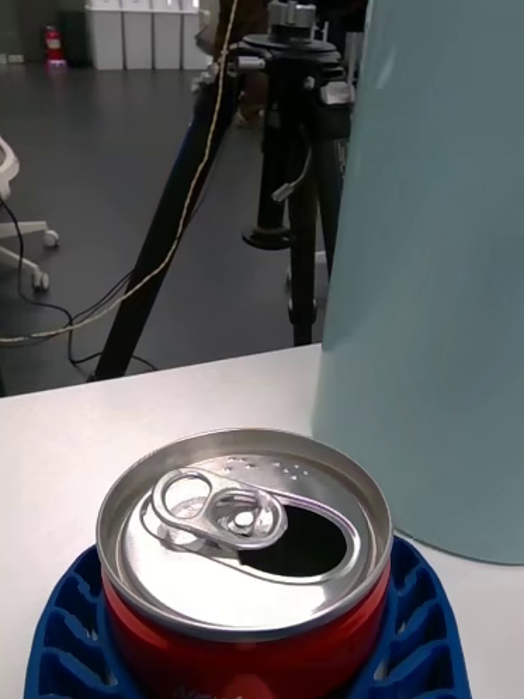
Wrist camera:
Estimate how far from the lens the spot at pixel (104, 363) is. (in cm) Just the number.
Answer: 73.8
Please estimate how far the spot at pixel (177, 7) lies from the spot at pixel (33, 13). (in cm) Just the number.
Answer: 139.7
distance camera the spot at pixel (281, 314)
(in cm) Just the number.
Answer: 201.3
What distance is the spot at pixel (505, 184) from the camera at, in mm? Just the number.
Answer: 141
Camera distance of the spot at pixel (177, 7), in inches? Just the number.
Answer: 216.9
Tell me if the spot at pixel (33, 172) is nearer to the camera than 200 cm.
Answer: No.
